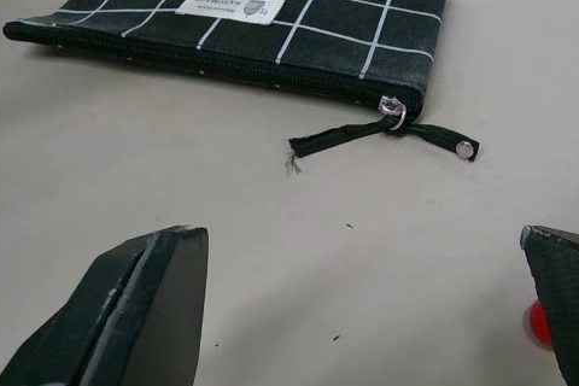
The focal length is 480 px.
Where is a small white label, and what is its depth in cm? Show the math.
Position in the image: (238, 7)
Endpoints: (182, 3), (278, 12)
Apparent size = sqrt((278 - 182)^2 + (12 - 3)^2) = 96 px
Real size ≈ 5.0 cm
Distance = focal length * real size / apparent size = 480 * 5.0 / 96 = 25.0 cm
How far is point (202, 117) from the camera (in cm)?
21.2
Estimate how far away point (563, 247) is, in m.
0.09
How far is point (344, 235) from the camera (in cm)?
16.1
